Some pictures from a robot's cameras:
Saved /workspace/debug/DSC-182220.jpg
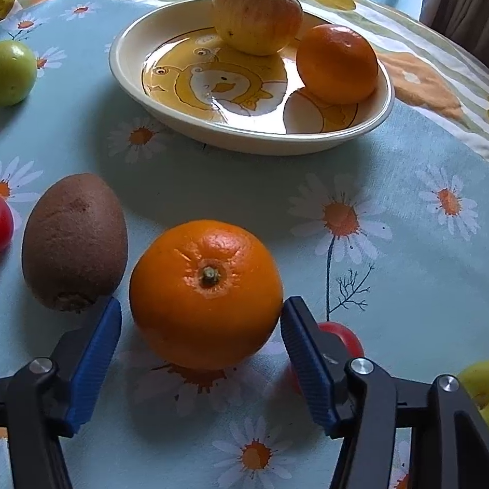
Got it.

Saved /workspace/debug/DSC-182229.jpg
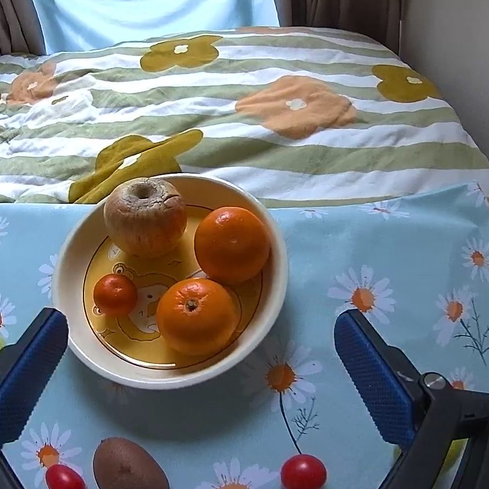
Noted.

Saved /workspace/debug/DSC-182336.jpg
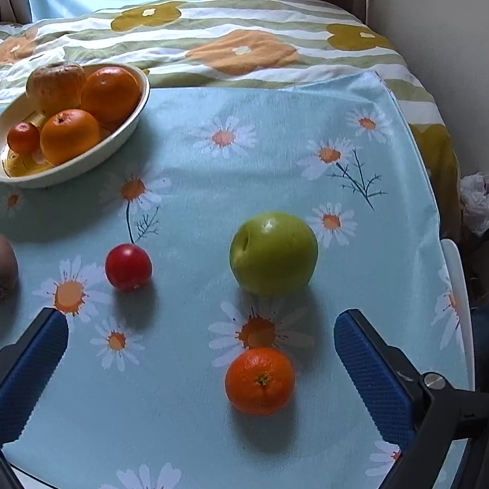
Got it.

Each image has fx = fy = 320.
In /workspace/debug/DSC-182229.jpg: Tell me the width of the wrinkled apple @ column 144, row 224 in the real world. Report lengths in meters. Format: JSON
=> {"result_m": 0.069}
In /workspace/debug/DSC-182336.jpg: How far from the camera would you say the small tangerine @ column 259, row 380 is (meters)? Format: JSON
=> {"result_m": 0.145}
